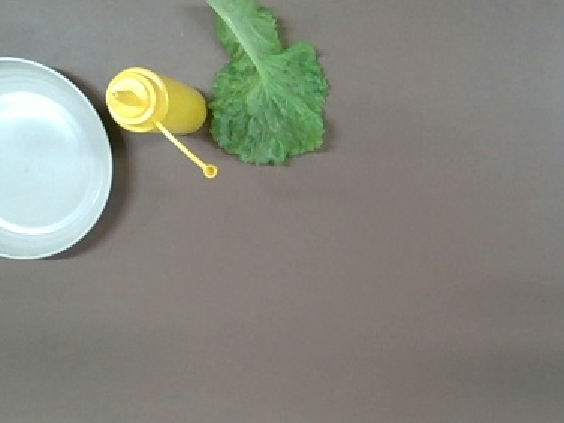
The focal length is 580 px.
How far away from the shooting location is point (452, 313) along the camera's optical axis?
0.58 meters

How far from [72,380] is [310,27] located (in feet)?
1.49

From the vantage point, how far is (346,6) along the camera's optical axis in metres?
0.56

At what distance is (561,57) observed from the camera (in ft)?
1.77

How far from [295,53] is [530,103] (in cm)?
22.9

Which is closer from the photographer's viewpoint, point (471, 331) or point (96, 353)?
point (471, 331)

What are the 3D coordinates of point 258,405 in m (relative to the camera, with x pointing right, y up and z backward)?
(-0.026, -0.212, -0.621)

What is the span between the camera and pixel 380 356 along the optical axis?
0.60 m

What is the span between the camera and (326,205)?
1.917ft

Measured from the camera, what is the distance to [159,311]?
2.029 ft

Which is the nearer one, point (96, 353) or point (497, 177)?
point (497, 177)

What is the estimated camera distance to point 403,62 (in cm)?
55.8

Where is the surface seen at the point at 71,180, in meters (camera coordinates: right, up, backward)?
(-0.215, 0.031, -0.604)

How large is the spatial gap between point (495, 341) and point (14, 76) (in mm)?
552

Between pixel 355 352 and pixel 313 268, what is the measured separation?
10.1cm

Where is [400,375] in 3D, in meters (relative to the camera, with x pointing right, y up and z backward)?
(0.125, -0.175, -0.599)

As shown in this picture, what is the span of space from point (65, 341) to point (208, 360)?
160 millimetres

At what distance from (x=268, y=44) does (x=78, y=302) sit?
0.34 meters

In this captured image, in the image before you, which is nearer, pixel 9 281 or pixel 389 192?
pixel 389 192

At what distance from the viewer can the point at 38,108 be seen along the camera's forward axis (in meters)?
0.60

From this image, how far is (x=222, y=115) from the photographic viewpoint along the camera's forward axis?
0.57m
